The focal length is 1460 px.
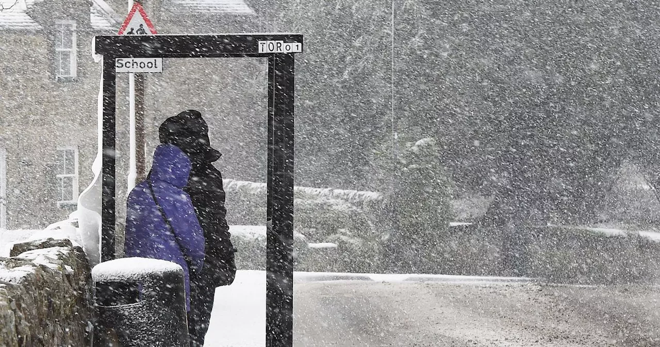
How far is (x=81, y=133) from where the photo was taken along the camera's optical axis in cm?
3759

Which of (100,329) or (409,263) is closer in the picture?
(100,329)

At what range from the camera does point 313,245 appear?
32281mm

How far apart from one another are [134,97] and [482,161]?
2087 cm

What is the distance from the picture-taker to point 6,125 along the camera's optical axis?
1470 inches

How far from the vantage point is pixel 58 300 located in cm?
663

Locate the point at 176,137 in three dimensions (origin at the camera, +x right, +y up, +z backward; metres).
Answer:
(-0.87, 0.21, -8.31)

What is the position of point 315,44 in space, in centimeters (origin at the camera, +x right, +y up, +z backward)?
(-35, 321, -3628)

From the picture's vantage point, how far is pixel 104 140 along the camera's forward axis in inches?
338

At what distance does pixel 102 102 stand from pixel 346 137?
85.7ft

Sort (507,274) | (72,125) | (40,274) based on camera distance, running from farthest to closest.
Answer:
1. (72,125)
2. (507,274)
3. (40,274)

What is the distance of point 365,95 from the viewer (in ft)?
115

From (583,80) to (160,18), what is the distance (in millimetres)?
11703

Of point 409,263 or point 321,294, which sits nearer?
point 321,294

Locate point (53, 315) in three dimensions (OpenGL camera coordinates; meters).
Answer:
(-1.23, -0.63, -6.51)

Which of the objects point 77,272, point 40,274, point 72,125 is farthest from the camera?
point 72,125

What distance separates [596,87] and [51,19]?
13.9m

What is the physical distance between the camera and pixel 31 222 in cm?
3791

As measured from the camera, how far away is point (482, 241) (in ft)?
105

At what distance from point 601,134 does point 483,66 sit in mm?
3863

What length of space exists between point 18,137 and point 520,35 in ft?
43.2

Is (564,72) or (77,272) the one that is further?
(564,72)

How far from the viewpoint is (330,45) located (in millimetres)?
36312
